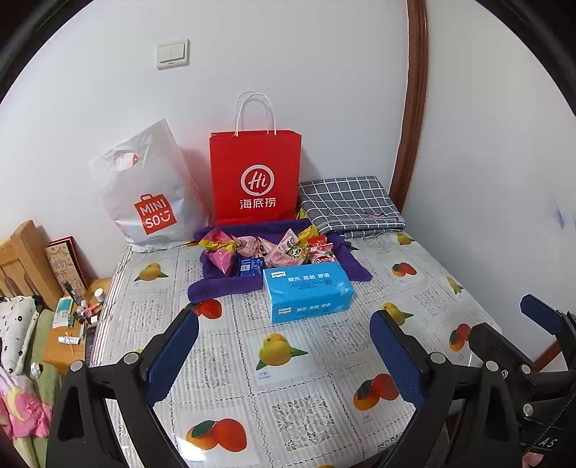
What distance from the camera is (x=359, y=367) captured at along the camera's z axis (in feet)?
1.021

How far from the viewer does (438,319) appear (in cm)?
38.2

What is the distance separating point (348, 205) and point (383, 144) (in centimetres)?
30.0

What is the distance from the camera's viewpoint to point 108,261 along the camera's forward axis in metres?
0.634

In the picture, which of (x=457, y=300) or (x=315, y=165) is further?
(x=315, y=165)

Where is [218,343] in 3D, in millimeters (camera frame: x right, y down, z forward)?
(-110, 159, 340)

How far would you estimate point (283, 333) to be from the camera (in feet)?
1.206

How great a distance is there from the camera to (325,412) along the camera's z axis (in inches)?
9.89

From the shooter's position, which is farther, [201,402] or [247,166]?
[247,166]

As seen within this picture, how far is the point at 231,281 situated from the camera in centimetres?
42.1

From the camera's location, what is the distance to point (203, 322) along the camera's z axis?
371mm

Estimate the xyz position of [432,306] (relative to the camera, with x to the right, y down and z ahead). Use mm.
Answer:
(342, 130, 413)

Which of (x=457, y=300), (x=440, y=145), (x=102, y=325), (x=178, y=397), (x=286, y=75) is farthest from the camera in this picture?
(x=440, y=145)

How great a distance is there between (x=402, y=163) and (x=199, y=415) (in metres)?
0.955

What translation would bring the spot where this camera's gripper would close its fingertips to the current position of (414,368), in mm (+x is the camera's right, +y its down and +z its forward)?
(48, 9, -68)

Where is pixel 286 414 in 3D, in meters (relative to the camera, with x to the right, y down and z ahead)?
(0.004, 0.231, 0.248)

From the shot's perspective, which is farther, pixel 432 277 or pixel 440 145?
pixel 440 145

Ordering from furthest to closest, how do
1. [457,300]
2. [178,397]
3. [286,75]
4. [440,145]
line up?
[440,145] > [286,75] > [457,300] > [178,397]

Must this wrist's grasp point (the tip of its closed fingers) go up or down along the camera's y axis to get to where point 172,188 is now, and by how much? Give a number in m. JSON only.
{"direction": "up", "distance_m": 0.174}

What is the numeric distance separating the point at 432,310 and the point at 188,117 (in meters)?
0.774

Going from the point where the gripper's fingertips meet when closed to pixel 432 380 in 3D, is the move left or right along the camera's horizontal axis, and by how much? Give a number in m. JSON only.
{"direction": "right", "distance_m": 0.053}

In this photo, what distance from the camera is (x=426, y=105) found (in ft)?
1.828

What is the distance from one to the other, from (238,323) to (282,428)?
20.3 cm

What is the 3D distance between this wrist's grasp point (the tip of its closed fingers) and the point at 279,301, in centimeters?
23.3

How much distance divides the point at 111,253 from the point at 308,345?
0.732 m

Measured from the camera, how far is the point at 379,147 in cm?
70.1

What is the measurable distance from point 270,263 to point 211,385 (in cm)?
26.7
